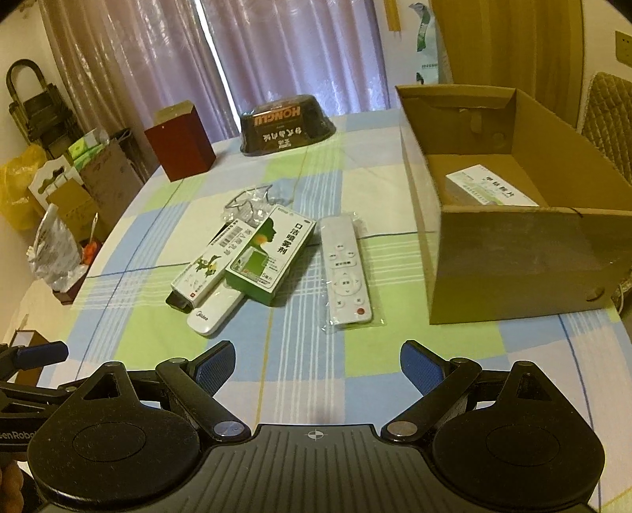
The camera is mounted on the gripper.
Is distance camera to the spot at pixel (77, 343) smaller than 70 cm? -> Yes.
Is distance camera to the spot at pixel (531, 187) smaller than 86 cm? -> Yes.
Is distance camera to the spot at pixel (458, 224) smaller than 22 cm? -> Yes.
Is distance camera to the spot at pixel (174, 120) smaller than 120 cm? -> Yes.
